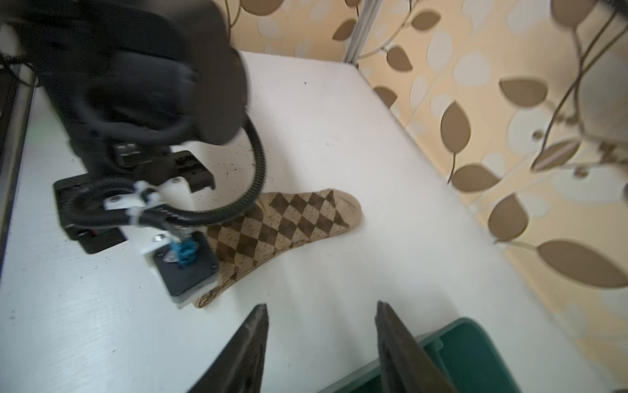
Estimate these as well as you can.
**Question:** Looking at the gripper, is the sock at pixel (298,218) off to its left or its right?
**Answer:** left

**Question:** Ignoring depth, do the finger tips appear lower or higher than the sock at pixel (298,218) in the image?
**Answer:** lower

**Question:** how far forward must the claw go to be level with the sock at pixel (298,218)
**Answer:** 8.9 in

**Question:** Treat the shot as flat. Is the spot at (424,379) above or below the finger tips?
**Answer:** below

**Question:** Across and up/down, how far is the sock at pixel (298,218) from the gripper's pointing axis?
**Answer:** left 1.2 in, down 3.9 in

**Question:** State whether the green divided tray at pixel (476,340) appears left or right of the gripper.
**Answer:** right

